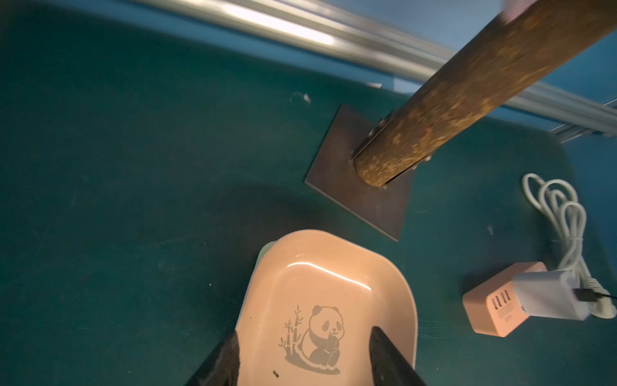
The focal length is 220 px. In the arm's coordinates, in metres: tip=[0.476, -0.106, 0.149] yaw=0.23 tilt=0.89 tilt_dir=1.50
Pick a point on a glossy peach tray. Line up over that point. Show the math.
Glossy peach tray: at (320, 301)
Spot straight below the gripper: (269, 316)
Error right in the image ~ 0.043 m
Error up in the image ~ 0.009 m
Image right, in the arm's axes = (cos(yaw), sin(yaw)) = (cos(0.23), sin(0.23)) = (0.974, 0.228)
Image up, in the arm's axes = (-sin(yaw), cos(yaw)) = (-0.228, 0.974)
Move = error right * image right + error up * image up = 0.043 * (0.974, 0.228) + 0.009 * (-0.228, 0.974) = (0.040, 0.019) m
New position = tip + move = (0.476, -0.106) + (0.040, 0.019) = (0.516, -0.087) m
Distance to move = sqrt(0.040**2 + 0.019**2) = 0.044 m
Lined up to begin with (within 0.02 m)? 0.044 >= 0.02, so no
